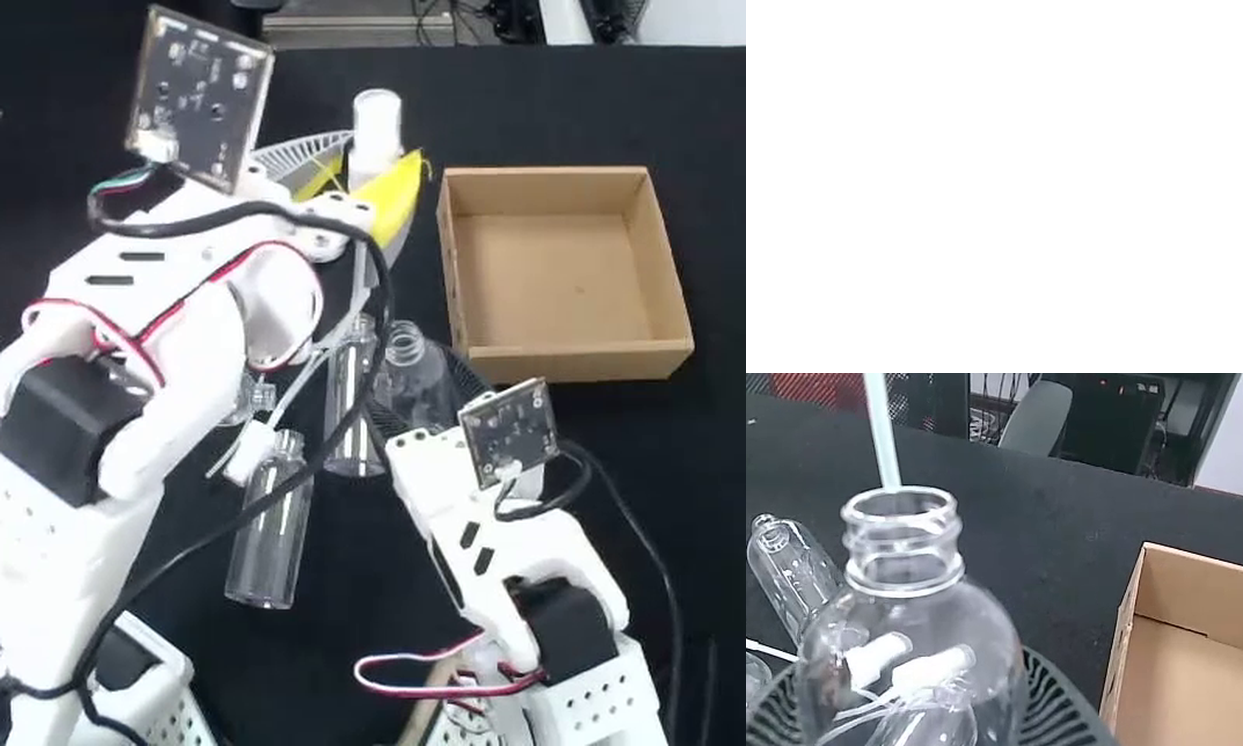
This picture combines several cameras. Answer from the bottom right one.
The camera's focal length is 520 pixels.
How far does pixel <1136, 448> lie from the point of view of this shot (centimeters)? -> That's 159.3cm.
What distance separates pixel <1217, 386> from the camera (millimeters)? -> Roughly 1568mm.
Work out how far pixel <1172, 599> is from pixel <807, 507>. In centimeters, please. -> About 25.3cm.
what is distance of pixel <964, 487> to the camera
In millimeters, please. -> Somewhere near 389mm.
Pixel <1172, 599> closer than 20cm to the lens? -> no
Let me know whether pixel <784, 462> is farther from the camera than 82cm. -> no
